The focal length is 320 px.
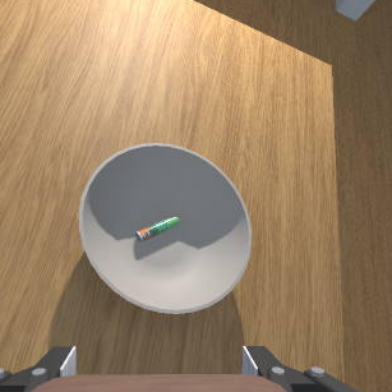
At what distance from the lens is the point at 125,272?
0.270m

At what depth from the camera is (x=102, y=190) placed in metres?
0.279

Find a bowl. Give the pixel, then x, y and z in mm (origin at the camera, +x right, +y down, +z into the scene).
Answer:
(178,253), at (-21, 57, 304)

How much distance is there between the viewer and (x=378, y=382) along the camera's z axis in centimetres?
139.3

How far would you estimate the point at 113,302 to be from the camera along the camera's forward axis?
0.869 ft

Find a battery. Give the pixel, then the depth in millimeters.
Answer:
(157, 229), 295 millimeters

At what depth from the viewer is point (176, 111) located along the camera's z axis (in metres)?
0.384
